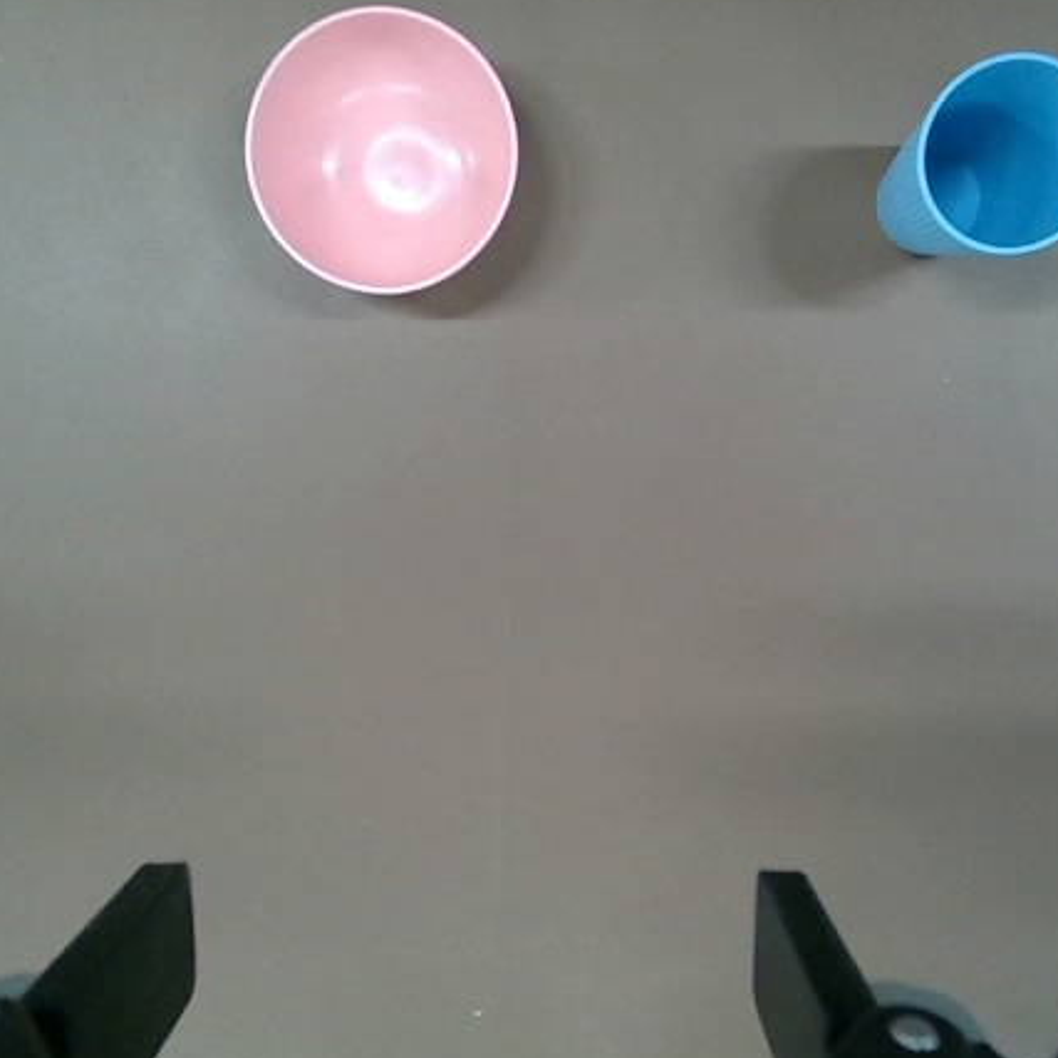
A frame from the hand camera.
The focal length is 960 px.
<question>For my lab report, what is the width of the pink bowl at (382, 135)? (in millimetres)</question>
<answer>136 millimetres</answer>
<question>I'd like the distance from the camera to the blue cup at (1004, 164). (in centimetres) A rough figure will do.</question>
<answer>48 centimetres</answer>
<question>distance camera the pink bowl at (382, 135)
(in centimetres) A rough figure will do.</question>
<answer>51 centimetres</answer>
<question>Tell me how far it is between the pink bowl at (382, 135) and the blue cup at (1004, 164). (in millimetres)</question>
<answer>321 millimetres</answer>
